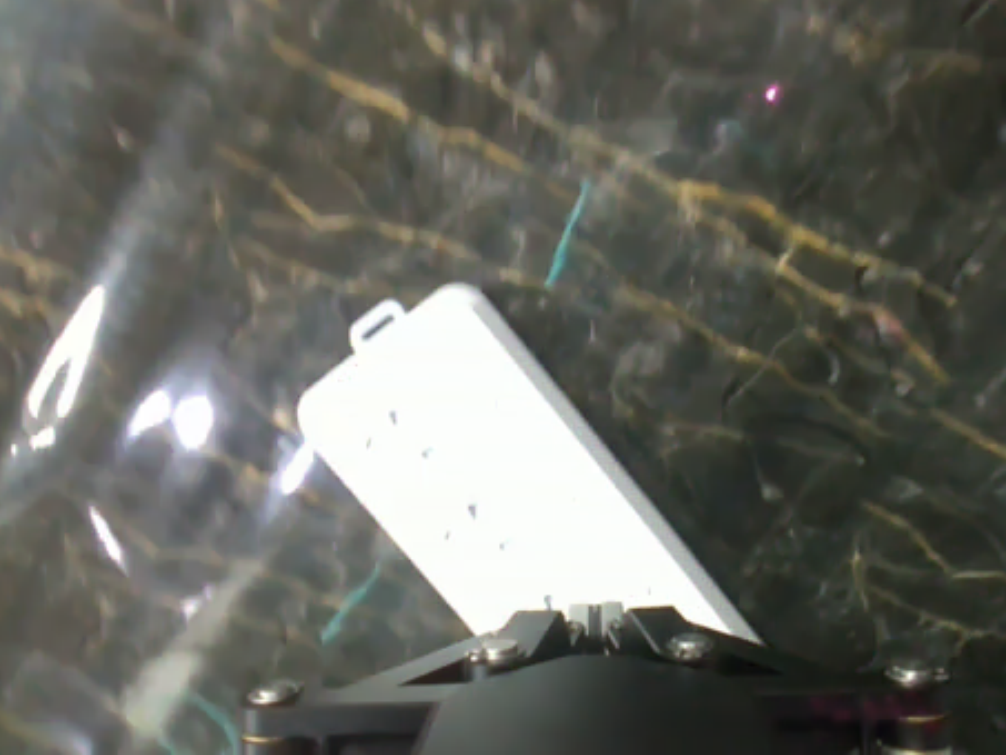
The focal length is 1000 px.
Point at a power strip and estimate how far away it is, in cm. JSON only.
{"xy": [487, 471], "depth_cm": 33.5}
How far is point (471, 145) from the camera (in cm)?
34.1
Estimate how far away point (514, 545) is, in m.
0.343
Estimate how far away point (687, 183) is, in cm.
33.8
